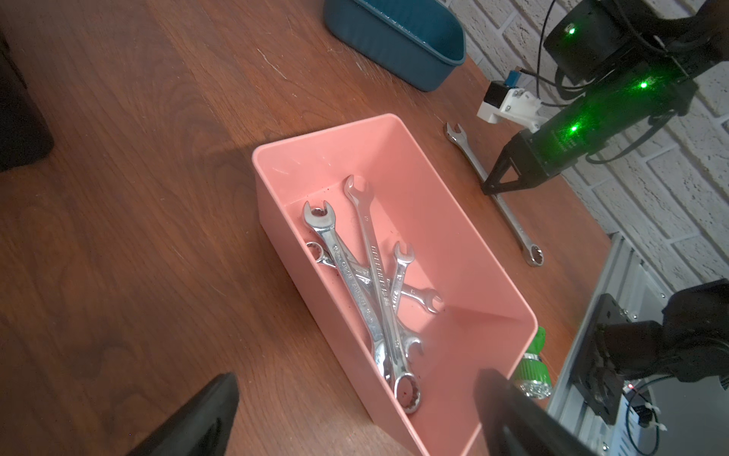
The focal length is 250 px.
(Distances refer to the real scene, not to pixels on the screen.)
How distant is the spot at x=210, y=344 from the spot at x=500, y=362?
=> 230 mm.
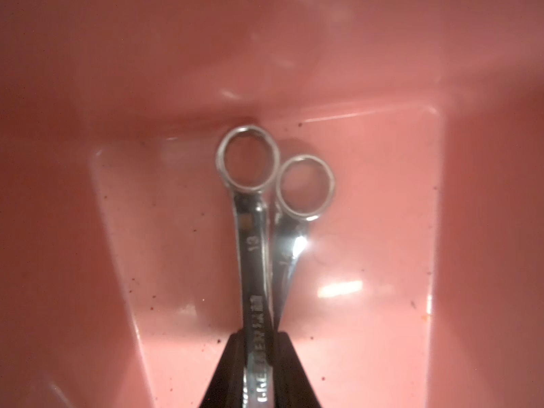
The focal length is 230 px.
How distant is the spot at x=123, y=223 from the spot at x=137, y=241?
=> 9 mm.
